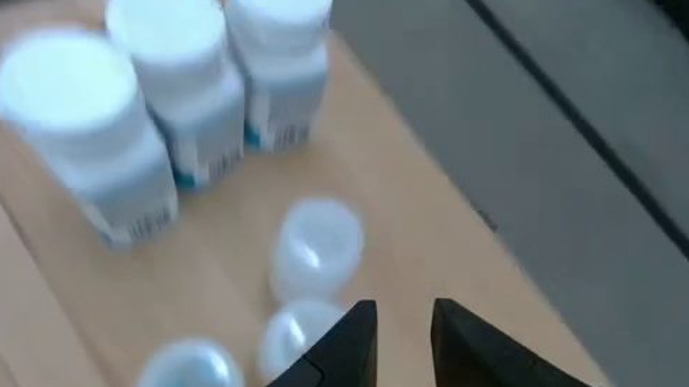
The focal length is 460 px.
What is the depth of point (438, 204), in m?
0.256
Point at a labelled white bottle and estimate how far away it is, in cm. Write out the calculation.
Pixel: (164, 17)
Edges: (145, 95), (229, 56)
Apparent size = √((229 - 145)² + (95 - 56)²) = 93 px
Real size ≈ 3.3 cm
Distance from the camera = focal length · real size / apparent size = 460 · 3.3 / 93 = 16.3 cm
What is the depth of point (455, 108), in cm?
149.3
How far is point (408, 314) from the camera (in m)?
0.228
